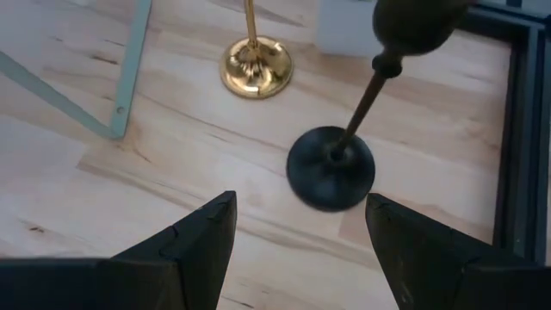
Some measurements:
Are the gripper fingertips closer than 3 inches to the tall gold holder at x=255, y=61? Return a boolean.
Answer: False
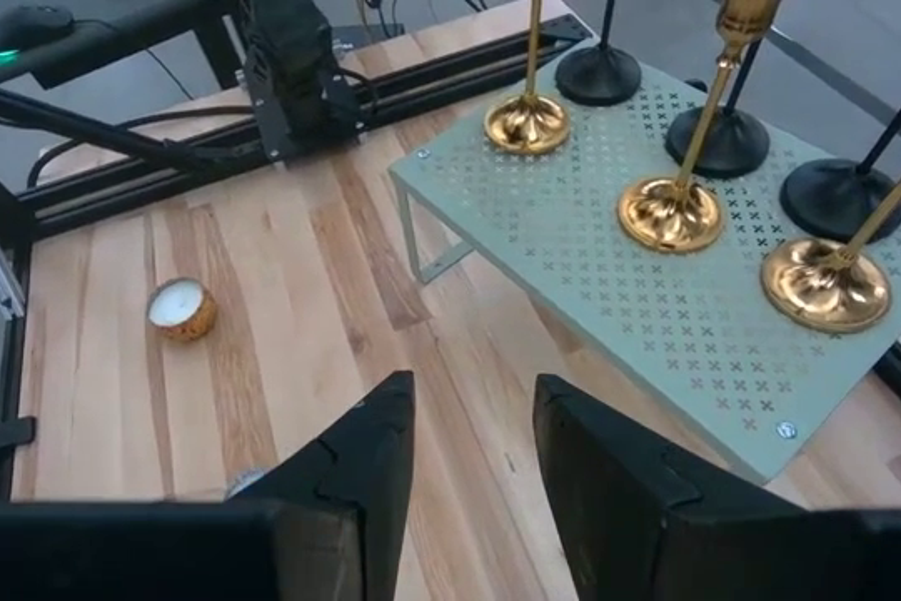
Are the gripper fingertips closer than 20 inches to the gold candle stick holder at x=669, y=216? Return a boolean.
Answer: True
